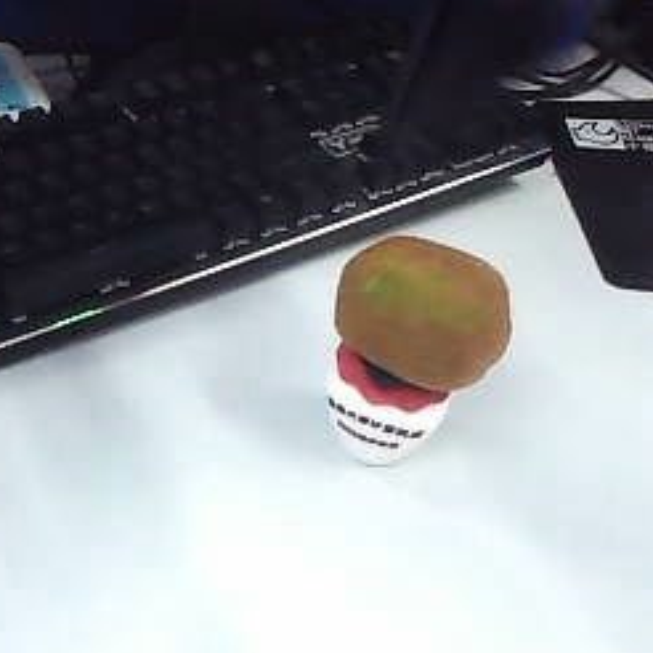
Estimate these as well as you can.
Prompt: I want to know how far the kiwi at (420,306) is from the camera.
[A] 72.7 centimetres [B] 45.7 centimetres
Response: [B]

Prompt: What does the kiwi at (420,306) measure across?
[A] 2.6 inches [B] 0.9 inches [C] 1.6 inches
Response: [A]

